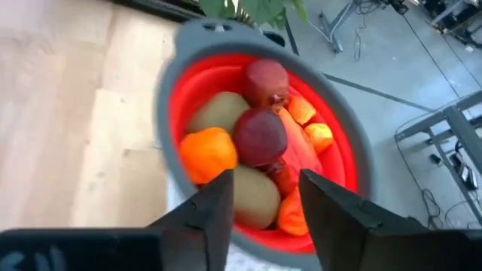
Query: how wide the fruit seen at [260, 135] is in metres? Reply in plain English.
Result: I'd estimate 0.041 meters.
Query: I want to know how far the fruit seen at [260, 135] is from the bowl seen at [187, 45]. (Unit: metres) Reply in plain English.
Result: Somewhere around 0.088 meters.
